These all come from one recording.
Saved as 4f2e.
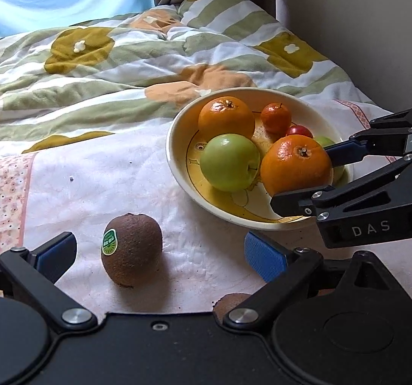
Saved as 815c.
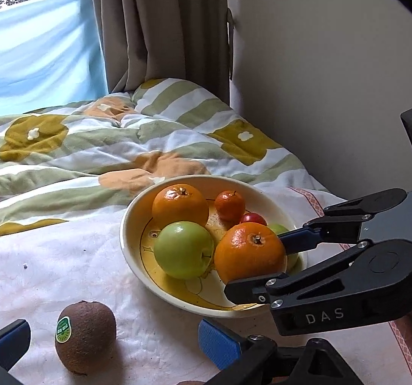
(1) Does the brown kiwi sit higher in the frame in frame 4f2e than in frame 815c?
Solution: yes
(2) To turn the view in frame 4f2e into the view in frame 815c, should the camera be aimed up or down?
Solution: up
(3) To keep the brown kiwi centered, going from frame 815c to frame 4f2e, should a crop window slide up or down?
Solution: up
